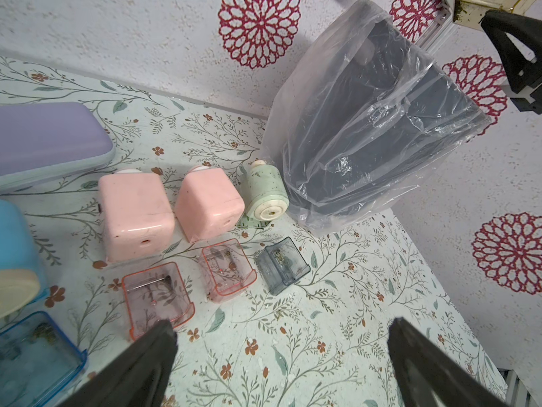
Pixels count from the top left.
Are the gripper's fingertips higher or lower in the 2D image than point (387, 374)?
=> higher
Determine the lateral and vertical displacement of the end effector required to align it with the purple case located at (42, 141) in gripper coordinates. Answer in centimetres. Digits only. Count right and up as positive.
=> (-24.3, 3.6)
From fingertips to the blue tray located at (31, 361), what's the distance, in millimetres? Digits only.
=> 221
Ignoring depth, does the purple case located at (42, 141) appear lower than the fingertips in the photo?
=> no
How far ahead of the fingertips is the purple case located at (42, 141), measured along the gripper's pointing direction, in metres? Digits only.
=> 0.164
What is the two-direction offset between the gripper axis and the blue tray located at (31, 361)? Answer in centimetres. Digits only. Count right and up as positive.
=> (-19.6, -9.3)
